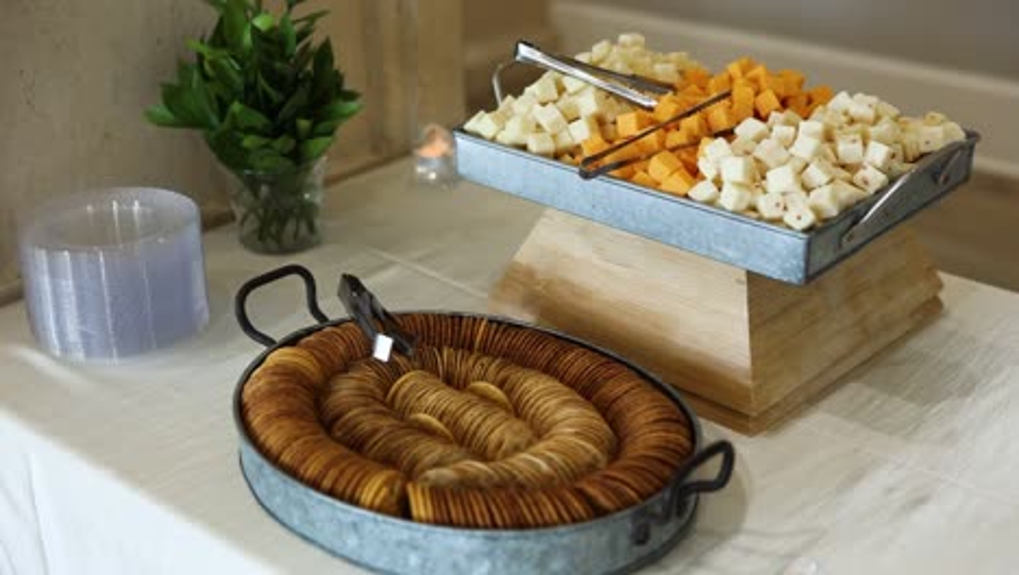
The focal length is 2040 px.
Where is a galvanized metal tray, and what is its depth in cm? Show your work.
Location: (717, 221)
Edge pixels: (460, 173), (956, 186)
Apparent span = √((956 − 460)² + (186 − 173)²) = 496 px
True span ≈ 38.1 cm
Distance = focal length × true span / apparent span = 2040 × 38.1 / 496 = 156.7 cm
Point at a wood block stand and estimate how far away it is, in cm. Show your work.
Location: (717, 314)
Edge pixels: (495, 288), (935, 314)
Apparent span = √((935 − 495)² + (314 − 288)²) = 441 px
True span ≈ 35.6 cm
Distance = focal length × true span / apparent span = 2040 × 35.6 / 441 = 164.7 cm
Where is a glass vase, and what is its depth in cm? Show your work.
Location: (279, 208)
Edge pixels: (238, 227), (321, 188)
Apparent span = √((321 − 238)² + (227 − 188)²) = 92 px
True span ≈ 8.4 cm
Distance = focal length × true span / apparent span = 2040 × 8.4 / 92 = 186.3 cm
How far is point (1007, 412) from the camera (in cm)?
161.6
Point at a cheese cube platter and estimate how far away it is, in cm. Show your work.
Location: (717, 157)
Edge pixels: (456, 131), (965, 179)
Apparent span = √((965 − 456)² + (179 − 131)²) = 511 px
True span ≈ 40.2 cm
Distance = focal length × true span / apparent span = 2040 × 40.2 / 511 = 160.5 cm
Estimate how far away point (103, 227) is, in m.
1.740
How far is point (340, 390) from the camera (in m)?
1.511
